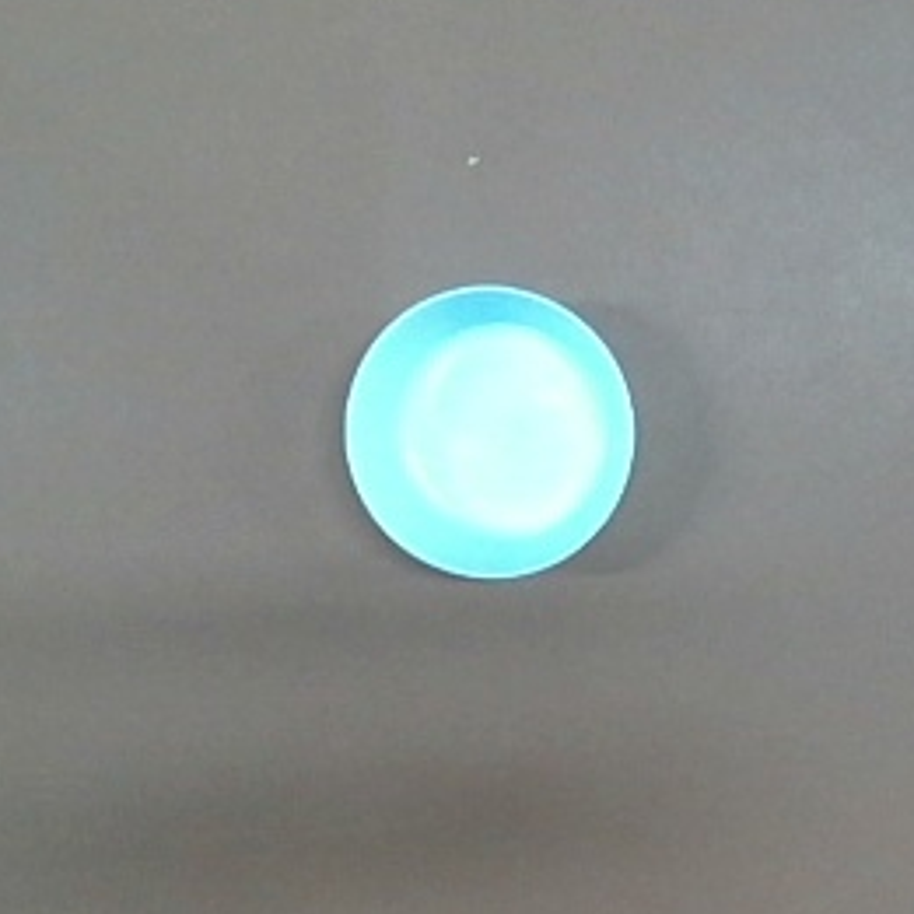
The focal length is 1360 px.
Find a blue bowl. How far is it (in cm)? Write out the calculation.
Location: (485, 432)
Edge pixels: (490, 285), (490, 579)
Span in pixels = 579 - 285 = 294 px
Real span: about 12.3 cm
Depth = focal length * real span / span in pixels = 1360 * 12.3 / 294 = 56.9 cm
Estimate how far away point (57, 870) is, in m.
0.643
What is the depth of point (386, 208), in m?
0.591
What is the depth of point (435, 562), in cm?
57.4
